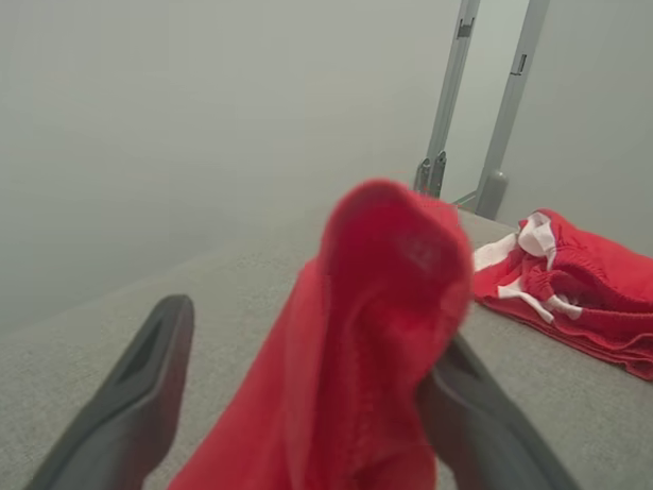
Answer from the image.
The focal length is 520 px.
- How far does the camera sit from the spot at pixel (341, 26)? A rough figure will do.
- 0.80 m
- What's farther from the viewpoint: the shorts at (614, 313) or the spot at pixel (48, 403)?
- the shorts at (614, 313)
- Of the spot at pixel (621, 213) and the spot at pixel (149, 247), which sits deeper in the scene?
- the spot at pixel (621, 213)
- Depth to the spot at pixel (449, 142), please. A rough figure will do.
- 1.14 m
- Which is nearer to us in this shot, the spot at pixel (201, 171) or the spot at pixel (474, 453)?
- the spot at pixel (474, 453)
